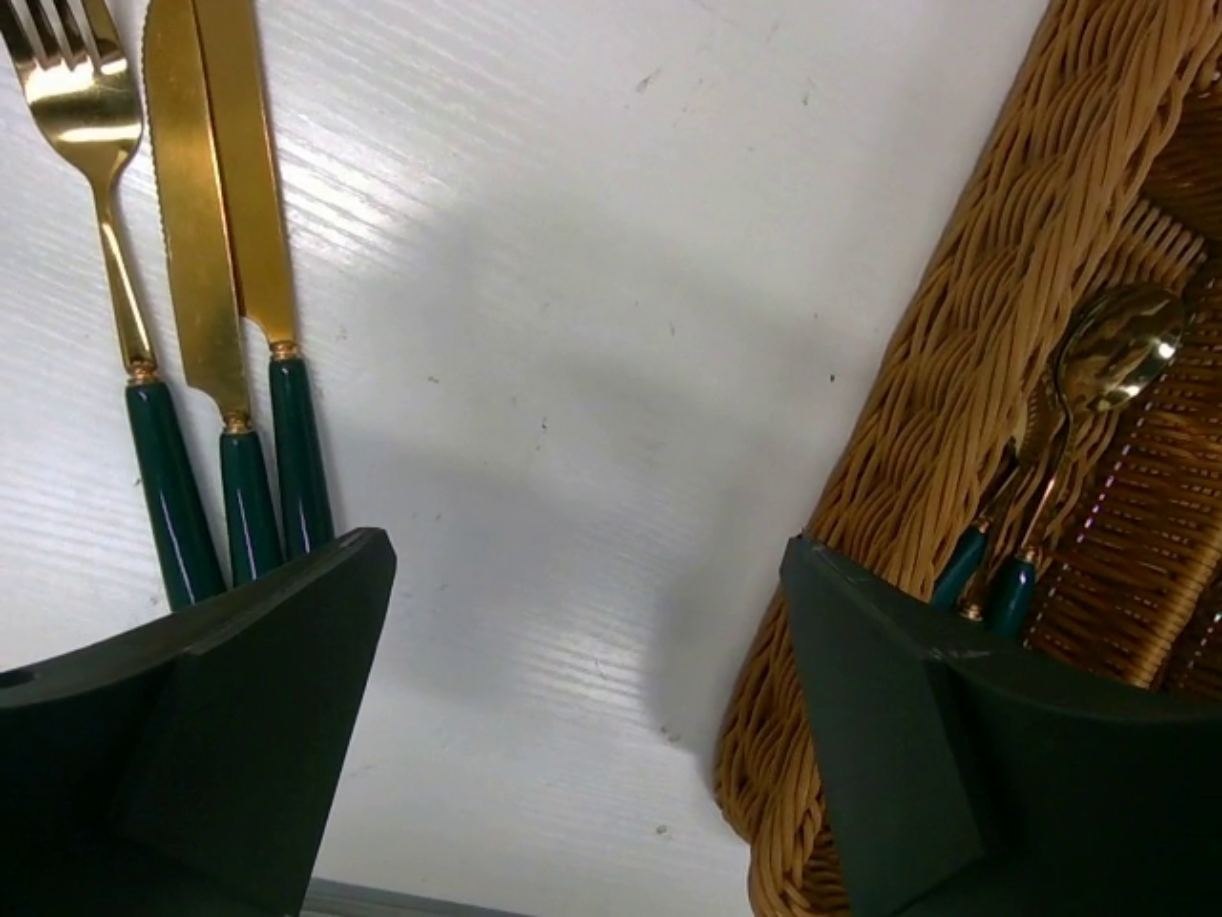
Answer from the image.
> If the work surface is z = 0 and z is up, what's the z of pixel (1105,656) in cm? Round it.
It's 5 centimetres up.
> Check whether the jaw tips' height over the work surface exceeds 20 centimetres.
No.
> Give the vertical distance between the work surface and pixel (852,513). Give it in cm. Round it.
Its height is 2 centimetres.
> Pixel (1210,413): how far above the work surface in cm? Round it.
Its height is 4 centimetres.
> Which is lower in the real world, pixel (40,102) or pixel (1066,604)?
Pixel (40,102) is lower.
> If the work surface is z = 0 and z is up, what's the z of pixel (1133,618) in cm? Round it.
Its height is 5 centimetres.
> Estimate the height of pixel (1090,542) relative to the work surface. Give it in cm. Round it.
It's 2 centimetres up.
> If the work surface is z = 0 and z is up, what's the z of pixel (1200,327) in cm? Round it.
It's 2 centimetres up.
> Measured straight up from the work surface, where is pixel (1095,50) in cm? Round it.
Its height is 3 centimetres.
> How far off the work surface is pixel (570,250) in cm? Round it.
Its height is 0 centimetres.
